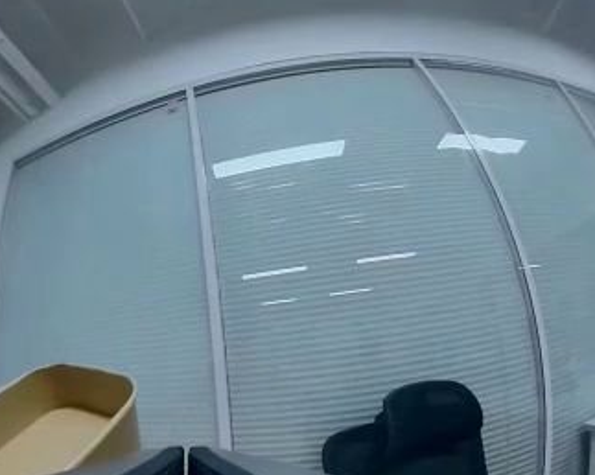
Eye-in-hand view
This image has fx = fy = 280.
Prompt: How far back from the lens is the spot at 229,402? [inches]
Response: About 27.4 in.

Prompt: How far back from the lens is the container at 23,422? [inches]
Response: About 4.2 in.

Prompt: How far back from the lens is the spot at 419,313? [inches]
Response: About 33.8 in.

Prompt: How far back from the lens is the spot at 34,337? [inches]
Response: About 27.2 in.

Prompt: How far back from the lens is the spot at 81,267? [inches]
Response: About 32.6 in.

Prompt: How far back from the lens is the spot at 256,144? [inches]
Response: About 42.4 in.

